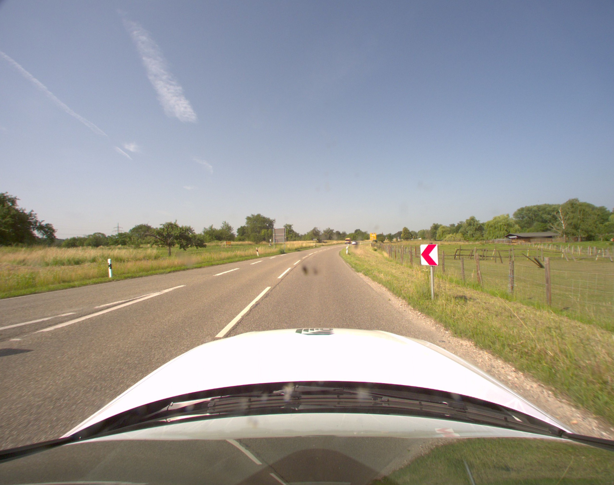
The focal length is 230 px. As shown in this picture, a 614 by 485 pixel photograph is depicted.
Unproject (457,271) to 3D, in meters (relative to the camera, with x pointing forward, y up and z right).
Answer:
(15.80, -2.09, 10.06)

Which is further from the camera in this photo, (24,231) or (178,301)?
(24,231)

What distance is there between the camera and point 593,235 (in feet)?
236

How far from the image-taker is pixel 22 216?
30.0 meters

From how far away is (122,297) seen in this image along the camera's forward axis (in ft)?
22.3

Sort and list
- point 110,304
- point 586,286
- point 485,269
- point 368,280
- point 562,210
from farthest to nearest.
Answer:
1. point 562,210
2. point 485,269
3. point 586,286
4. point 368,280
5. point 110,304

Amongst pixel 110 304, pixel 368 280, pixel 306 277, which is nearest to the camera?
pixel 110 304

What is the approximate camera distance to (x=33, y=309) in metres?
5.86

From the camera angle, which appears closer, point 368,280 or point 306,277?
point 368,280

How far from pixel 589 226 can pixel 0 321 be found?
112 meters

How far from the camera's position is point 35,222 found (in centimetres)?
3099

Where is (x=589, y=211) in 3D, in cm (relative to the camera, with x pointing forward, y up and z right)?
(7090, 908, 8581)

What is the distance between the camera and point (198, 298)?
20.7ft

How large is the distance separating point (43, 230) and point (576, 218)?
12484cm

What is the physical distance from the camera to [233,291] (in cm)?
730

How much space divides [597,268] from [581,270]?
2235 mm

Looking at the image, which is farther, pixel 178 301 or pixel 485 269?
pixel 485 269

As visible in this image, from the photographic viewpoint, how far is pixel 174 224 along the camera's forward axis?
30740mm

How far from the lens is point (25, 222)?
30.3 meters

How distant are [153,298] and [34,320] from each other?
7.17 ft

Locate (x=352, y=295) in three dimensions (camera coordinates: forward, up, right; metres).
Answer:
(6.37, -1.50, 1.13)

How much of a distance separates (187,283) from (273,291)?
406cm

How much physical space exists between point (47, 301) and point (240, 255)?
1839 centimetres
